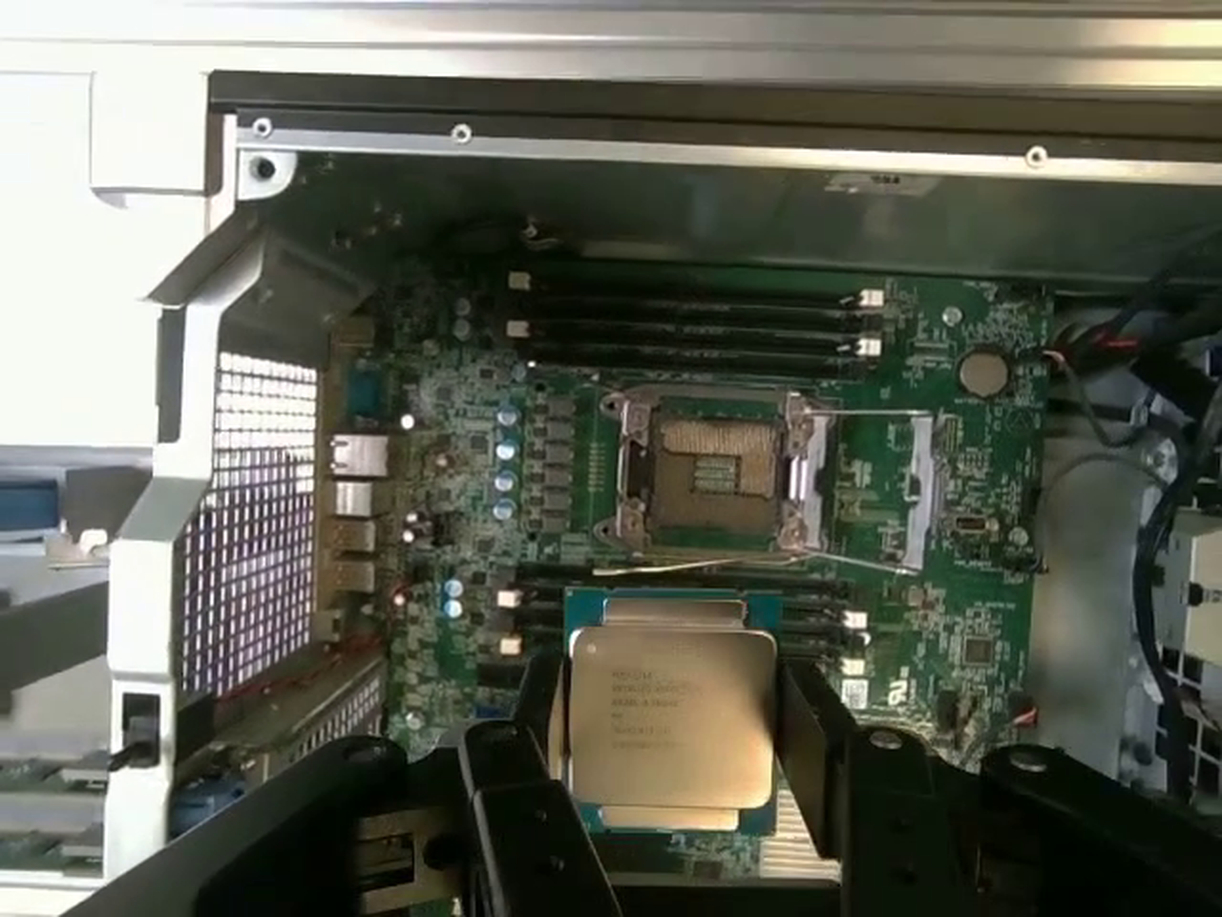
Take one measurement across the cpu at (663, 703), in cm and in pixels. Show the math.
Physical span: about 4.3 cm
Endpoints: (661, 829), (666, 591)
Span in pixels = sqrt((666 - 661)^2 + (829 - 591)^2) = 238 px
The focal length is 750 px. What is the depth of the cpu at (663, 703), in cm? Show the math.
Depth = focal length * physical span / span in pixels = 750 * 4.3 / 238 = 13.6 cm
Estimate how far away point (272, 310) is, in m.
0.238
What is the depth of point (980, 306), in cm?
33.2
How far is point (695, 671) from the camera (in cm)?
13.6
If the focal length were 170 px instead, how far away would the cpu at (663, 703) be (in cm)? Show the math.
Depth = focal length * physical span / span in pixels = 170 * 4.3 / 238 = 3.1 cm
